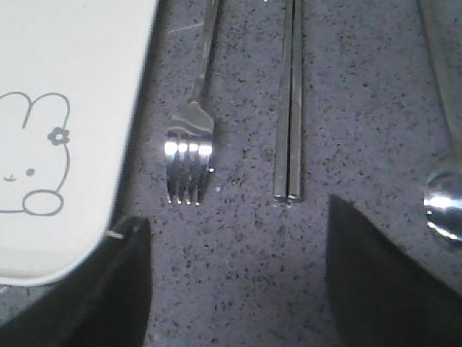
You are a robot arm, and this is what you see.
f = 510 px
**After turning this image 90 degrees to the left, is the grey rabbit drawing in the bottom or top half?**
Bottom.

**From the camera's view, if the gripper moved a little leftward, would the space between it and the grey rabbit drawing get larger or smaller?**
Smaller.

